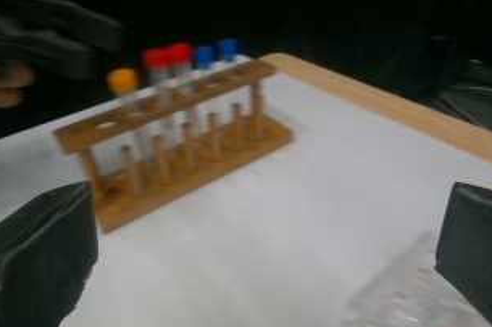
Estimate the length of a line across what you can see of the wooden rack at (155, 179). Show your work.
Physical size ≈ 20.3 cm
Opposite edges: (89, 177), (260, 94)
Size in the image = sqrt((260 - 89)^2 + (177 - 94)^2) = 190 px
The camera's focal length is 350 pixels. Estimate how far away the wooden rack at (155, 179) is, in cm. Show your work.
Distance from the camera = focal length * physical size / size in the image = 350 * 20.3 / 190 = 37.4 cm
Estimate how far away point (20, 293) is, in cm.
6.1
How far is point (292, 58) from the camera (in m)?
0.667
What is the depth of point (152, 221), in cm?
34.1
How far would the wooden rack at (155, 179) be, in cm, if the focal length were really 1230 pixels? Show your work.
Distance from the camera = focal length * physical size / size in the image = 1230 * 20.3 / 190 = 131.4 cm
